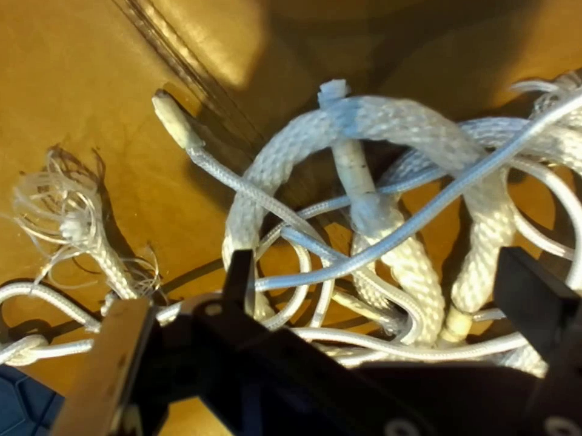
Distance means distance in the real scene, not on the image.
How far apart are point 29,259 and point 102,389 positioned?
0.622ft

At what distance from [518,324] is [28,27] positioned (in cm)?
22.3

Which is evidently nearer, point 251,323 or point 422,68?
point 251,323

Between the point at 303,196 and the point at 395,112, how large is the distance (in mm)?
66

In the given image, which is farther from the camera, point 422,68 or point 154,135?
point 154,135

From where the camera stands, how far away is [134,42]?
190 mm

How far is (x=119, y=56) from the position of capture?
0.634 ft

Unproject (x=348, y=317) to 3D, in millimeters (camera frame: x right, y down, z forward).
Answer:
(33, 57, 253)

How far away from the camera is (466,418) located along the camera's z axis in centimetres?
8.6

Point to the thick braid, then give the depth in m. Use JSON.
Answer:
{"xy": [489, 242], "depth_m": 0.201}

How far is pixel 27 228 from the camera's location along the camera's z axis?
234 millimetres

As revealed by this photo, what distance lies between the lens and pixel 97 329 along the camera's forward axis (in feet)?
0.868

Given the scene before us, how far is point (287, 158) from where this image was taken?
0.651ft

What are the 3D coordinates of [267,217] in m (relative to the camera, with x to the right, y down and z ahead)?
(-0.012, 0.000, 0.223)

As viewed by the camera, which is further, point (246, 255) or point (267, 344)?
point (246, 255)

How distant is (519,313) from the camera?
0.484 ft

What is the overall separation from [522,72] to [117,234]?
0.210 m

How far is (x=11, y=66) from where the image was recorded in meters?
0.197
